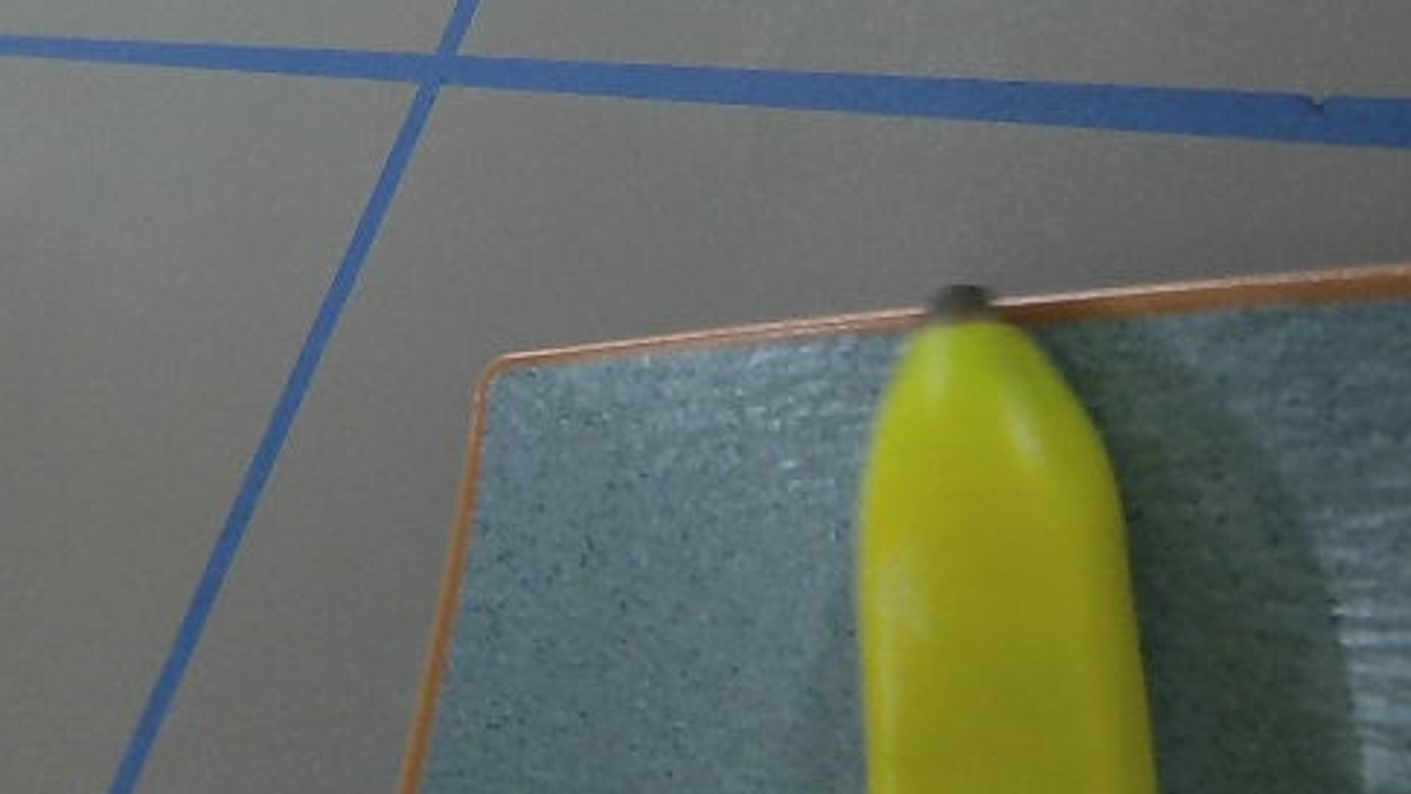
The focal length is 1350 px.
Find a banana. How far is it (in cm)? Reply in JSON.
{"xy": [1010, 766], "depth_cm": 16.3}
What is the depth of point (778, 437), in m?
0.228
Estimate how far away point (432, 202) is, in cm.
39.3
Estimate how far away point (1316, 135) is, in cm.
25.4
